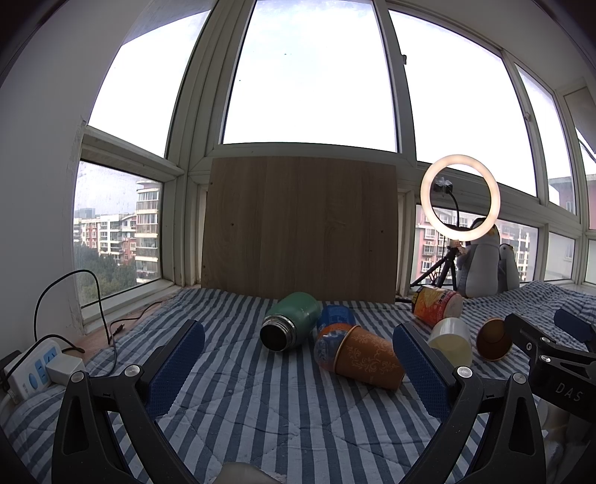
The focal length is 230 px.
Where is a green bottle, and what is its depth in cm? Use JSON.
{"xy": [290, 319], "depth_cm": 32.5}
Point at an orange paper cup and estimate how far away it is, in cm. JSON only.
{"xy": [367, 358], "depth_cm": 23.5}
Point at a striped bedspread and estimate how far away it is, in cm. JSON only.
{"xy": [301, 422], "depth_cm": 18.0}
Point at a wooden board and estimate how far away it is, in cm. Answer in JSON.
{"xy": [288, 224], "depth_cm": 60.3}
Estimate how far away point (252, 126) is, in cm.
65.4
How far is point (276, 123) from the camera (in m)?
0.651
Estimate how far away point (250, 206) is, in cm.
60.7
